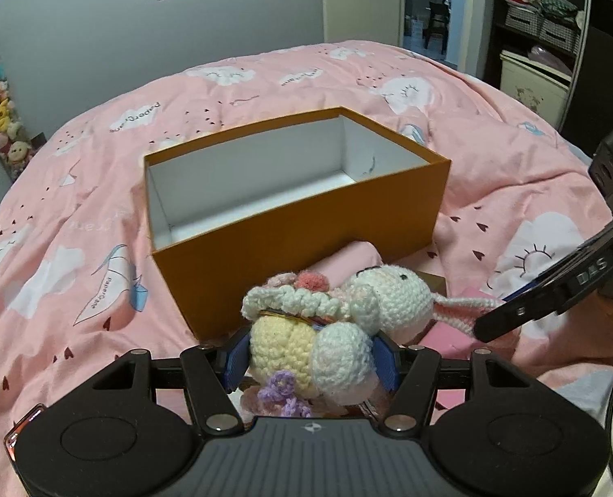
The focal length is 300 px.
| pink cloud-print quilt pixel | 86,234 |
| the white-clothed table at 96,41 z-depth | Not visible |
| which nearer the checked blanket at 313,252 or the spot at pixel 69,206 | Not in the image |
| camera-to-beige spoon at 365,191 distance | Beige spoon not visible |
